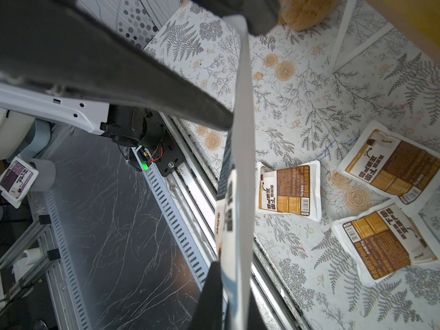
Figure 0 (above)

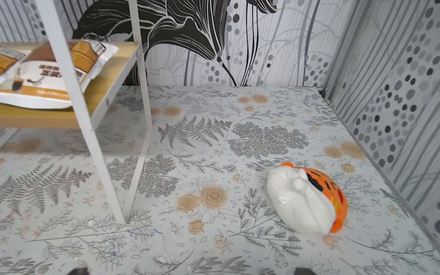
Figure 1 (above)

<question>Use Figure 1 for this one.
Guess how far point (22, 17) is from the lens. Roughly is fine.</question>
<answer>about 48 centimeters</answer>
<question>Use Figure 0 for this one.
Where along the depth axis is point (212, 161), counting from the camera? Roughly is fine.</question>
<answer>about 42 centimeters</answer>
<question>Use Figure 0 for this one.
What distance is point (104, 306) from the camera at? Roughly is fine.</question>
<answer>about 48 centimeters</answer>
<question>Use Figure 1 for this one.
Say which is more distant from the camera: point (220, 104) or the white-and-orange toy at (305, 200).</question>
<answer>point (220, 104)</answer>
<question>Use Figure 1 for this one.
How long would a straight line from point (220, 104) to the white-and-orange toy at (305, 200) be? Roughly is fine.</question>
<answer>about 32 centimeters</answer>
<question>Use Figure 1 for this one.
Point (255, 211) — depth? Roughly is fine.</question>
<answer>about 32 centimeters</answer>
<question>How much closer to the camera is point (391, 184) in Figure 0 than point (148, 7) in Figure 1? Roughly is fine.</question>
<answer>24 centimeters</answer>
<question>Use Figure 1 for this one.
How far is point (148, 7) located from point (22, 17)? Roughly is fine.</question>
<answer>about 30 centimeters</answer>
